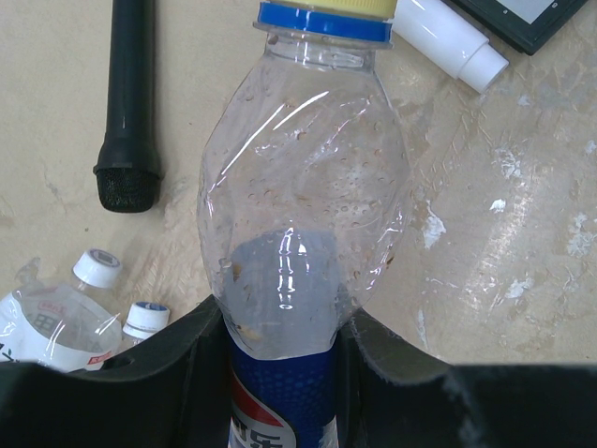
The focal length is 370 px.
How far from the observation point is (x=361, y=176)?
0.087m

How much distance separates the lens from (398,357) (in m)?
0.073

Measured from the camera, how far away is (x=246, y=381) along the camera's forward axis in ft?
0.330

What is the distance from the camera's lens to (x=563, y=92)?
249 millimetres

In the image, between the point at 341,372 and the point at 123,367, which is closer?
the point at 123,367

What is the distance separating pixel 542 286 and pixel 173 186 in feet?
0.964

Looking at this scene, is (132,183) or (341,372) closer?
(341,372)

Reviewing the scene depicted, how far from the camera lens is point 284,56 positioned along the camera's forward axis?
0.255 feet

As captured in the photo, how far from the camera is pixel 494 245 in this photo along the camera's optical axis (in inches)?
9.96

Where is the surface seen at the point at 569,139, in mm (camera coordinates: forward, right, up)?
(246, 187, 59)

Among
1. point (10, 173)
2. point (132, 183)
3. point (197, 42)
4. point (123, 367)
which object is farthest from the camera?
point (10, 173)

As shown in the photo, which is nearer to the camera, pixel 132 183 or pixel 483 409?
pixel 483 409

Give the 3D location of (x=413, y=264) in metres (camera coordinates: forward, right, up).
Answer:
(0.265, 0.084, -0.030)

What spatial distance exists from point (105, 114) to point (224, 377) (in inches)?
12.72

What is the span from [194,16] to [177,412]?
1.142 ft

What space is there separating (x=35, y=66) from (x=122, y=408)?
438mm

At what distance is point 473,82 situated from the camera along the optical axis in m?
0.247

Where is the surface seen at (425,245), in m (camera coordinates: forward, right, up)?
(0.264, 0.093, -0.015)

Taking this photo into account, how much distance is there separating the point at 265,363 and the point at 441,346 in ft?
0.668

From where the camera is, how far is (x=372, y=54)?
0.078 meters

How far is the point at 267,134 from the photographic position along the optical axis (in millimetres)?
80

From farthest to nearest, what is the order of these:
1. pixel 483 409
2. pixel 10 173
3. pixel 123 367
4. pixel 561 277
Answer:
1. pixel 10 173
2. pixel 561 277
3. pixel 123 367
4. pixel 483 409
